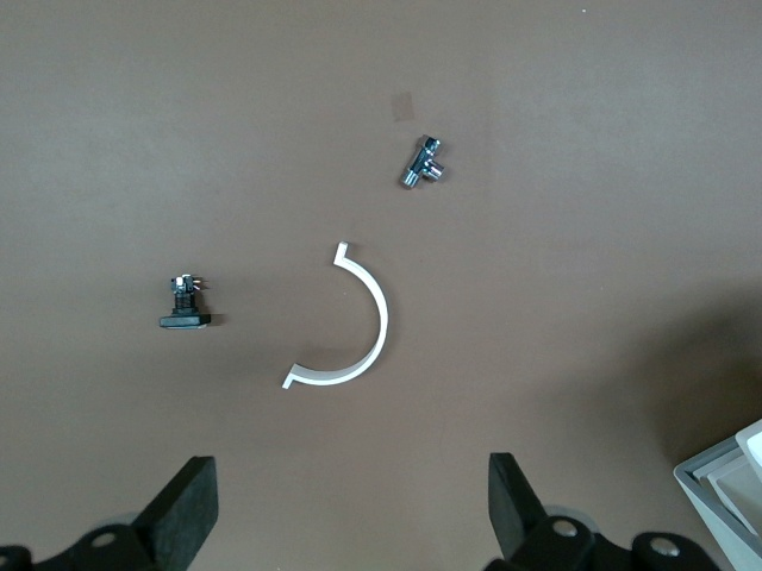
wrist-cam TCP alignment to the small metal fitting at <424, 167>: 54 mm right and 168 mm up.
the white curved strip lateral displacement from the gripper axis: 95 mm left.
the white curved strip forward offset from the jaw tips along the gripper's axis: 403 mm.
